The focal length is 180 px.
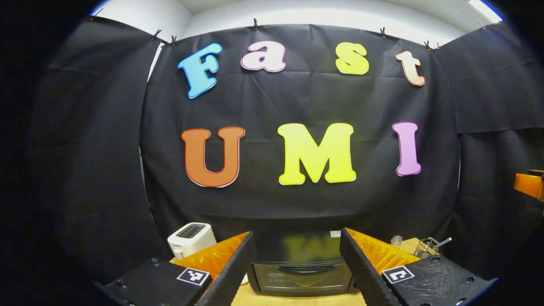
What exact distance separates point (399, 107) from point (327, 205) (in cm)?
63.3

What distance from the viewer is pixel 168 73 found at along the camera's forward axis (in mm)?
764

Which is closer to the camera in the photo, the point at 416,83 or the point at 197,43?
the point at 416,83

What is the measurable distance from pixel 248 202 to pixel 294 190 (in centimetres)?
19.7

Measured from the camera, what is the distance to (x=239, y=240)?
0.126 m

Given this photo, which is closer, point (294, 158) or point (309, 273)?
point (309, 273)

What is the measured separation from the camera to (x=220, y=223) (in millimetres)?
705

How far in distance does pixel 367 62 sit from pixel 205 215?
1.153 m

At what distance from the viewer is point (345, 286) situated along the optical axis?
316 mm

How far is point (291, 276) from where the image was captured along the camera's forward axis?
341mm

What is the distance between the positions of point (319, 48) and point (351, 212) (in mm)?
912

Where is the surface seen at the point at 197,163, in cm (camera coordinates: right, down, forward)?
(-33.2, 5.0, 74.1)

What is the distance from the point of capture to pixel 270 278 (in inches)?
13.70

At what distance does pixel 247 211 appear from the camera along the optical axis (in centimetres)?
69.9

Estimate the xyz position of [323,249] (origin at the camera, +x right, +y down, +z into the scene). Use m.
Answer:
(0.127, 0.290, 0.391)

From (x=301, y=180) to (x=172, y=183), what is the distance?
579 millimetres

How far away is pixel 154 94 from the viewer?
0.732m

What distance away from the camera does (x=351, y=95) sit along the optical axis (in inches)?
28.13

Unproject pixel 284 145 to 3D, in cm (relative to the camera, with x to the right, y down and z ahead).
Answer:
(5.0, -3.6, 72.3)

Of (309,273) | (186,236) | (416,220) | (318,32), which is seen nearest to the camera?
(309,273)

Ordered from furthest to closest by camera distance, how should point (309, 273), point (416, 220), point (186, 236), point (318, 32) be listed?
point (318, 32)
point (416, 220)
point (186, 236)
point (309, 273)

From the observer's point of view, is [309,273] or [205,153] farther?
[205,153]

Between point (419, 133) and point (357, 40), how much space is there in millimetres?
679
